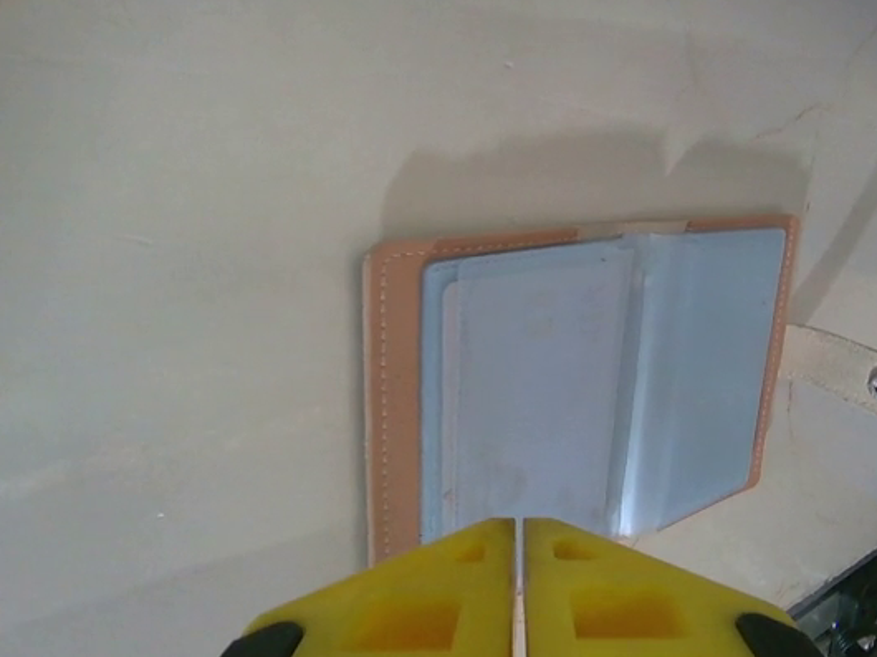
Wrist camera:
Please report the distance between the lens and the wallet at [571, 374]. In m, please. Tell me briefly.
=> 0.167 m or so.
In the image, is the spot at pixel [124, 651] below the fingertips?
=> Yes.
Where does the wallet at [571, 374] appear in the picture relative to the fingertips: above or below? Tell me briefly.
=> The wallet at [571, 374] appears above the fingertips in the picture.
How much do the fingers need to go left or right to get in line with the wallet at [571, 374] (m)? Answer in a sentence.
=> My estimate is 0.014 m to the right.
